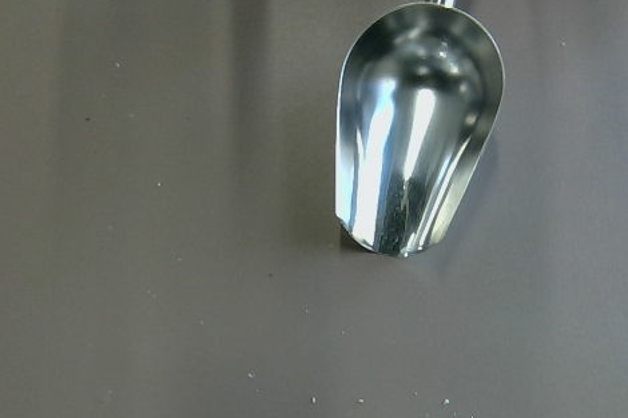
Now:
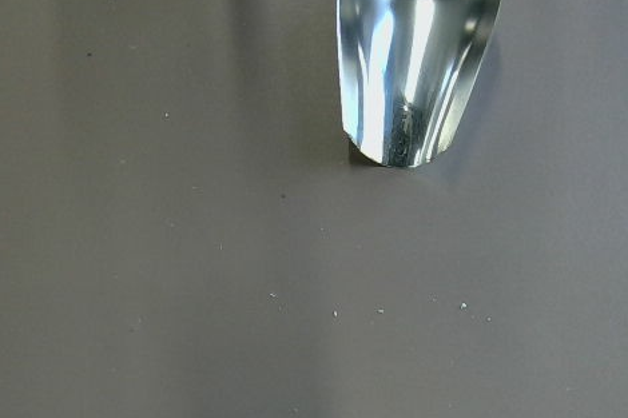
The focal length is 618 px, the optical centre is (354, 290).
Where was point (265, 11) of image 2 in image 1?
[267, 90]
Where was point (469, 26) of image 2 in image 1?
[469, 120]
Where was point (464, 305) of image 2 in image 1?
[447, 401]
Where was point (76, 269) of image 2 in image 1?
[50, 333]
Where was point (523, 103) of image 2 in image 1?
[517, 200]
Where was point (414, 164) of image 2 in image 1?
[405, 254]
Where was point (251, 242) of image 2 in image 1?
[233, 319]
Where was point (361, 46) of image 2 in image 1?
[360, 132]
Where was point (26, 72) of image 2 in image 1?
[21, 131]
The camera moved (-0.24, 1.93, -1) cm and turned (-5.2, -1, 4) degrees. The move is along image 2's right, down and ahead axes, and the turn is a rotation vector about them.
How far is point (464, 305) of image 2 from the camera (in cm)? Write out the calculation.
Same point in image 1: (447, 401)
Lens distortion: small
Without the rotation = (447, 401) rotated by (5.2, 1, -4) degrees = (462, 337)
Parallax in y = 337 - 305 = 32 px
Pixels from centre = 337 - 290 = 47 px
Depth = (focal length * move down - pixels from centre * move ahead) / parallax = (618 * 1.93 - 47 * (-1)) / 32 = (1192.74 - (-47)) / 32 = 1239.74 / 32 = 38.7 cm
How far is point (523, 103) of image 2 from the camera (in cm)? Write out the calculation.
Same point in image 1: (517, 200)
Lens distortion: small
Without the rotation = (517, 200) rotated by (5.2, 1, -4) degrees = (523, 129)
Parallax in y = 129 - 103 = 26 px
Pixels from centre = 129 - 290 = -161 px
Depth = (focal length * move down - pixels from centre * move ahead) / parallax = (618 * 1.93 - (-161) * (-1)) / 26 = (1192.74 - 161) / 26 = 1031.74 / 26 = 39.7 cm
